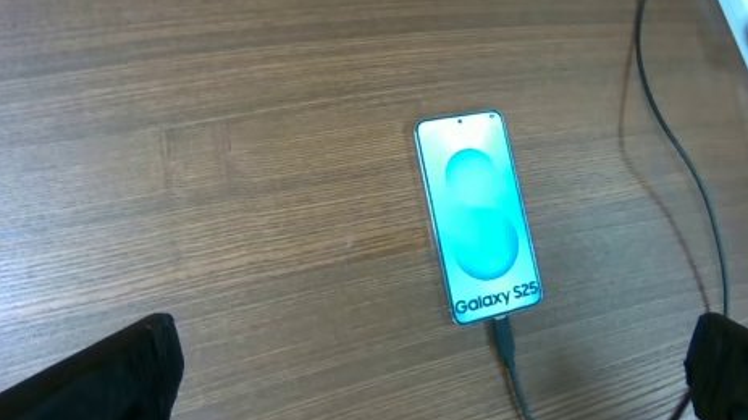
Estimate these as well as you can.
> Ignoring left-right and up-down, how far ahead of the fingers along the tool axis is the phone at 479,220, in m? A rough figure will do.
The phone at 479,220: 0.25 m.
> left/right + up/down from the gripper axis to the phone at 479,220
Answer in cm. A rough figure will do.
Move the gripper 3 cm to the right and 14 cm down.
